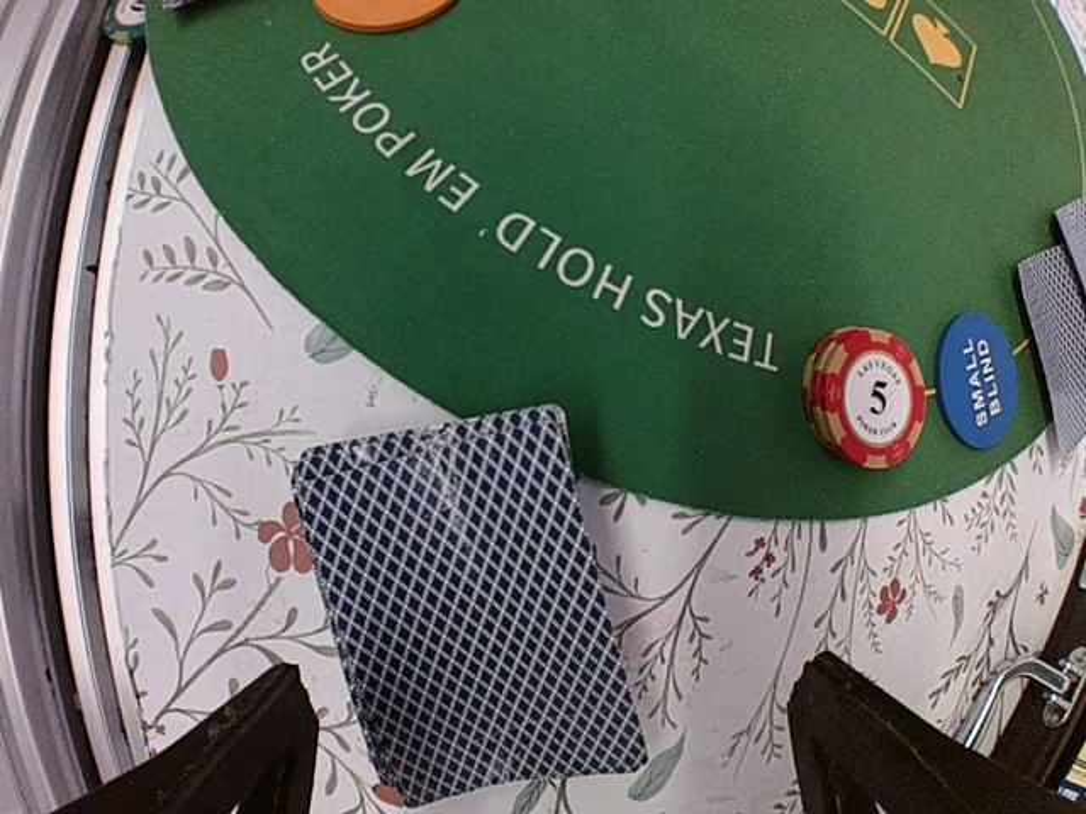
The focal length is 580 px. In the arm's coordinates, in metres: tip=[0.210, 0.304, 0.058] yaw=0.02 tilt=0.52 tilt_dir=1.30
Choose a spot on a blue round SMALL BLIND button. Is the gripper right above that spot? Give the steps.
Blue round SMALL BLIND button: pixel (976, 379)
Where the gripper would land: (533, 650)
Error right in the picture ≈ 0.160 m
Error up in the picture ≈ 0.061 m
Picture right, in the arm's axes = (cos(yaw), sin(yaw)) = (cos(0.02), sin(0.02)) = (1.000, 0.020)
Picture up, in the arm's axes = (-sin(yaw), cos(yaw)) = (-0.020, 1.000)
Move = error right × picture right + error up × picture up = 0.160 × (1.000, 0.020) + 0.061 × (-0.020, 1.000) = (0.159, 0.064) m
Target = tip + move = (0.210, 0.304) + (0.159, 0.064) = (0.369, 0.368) m
Distance to move = √(0.159² + 0.064²) = 0.171 m
Lined up (within 0.02 m)? 0.171 ≥ 0.02, so no
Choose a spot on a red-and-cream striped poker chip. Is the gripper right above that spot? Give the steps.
Red-and-cream striped poker chip: pixel (867, 395)
Where the gripper would land: (533, 650)
Error right in the picture ≈ 0.097 m
Error up in the picture ≈ 0.055 m
Picture right, in the arm's axes = (cos(yaw), sin(yaw)) = (cos(0.02), sin(0.02)) = (1.000, 0.020)
Picture up, in the arm's axes = (-sin(yaw), cos(yaw)) = (-0.020, 1.000)
Move = error right × picture right + error up × picture up = 0.097 × (1.000, 0.020) + 0.055 × (-0.020, 1.000) = (0.096, 0.057) m
Target = tip + move = (0.210, 0.304) + (0.096, 0.057) = (0.306, 0.361) m
Distance to move = √(0.096² + 0.057²) = 0.112 m
Lined up (within 0.02 m)? 0.112 ≥ 0.02, so no
